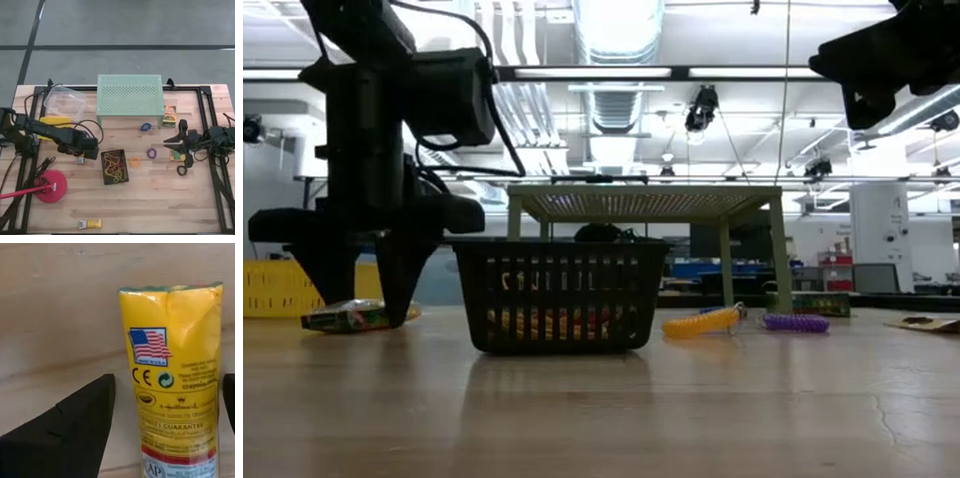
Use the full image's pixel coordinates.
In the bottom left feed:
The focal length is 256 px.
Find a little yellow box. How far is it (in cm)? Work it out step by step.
Location: (175, 391)
Opposite edges: (132, 380), (219, 380)
Span in the image = 219 − 132 = 87 px
Actual span ≈ 3.1 cm
Depth = focal length × actual span ÷ span in the image = 256 × 3.1 ÷ 87 = 9.1 cm
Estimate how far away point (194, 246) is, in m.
0.096
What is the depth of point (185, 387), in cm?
8.6
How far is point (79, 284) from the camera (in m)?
0.098
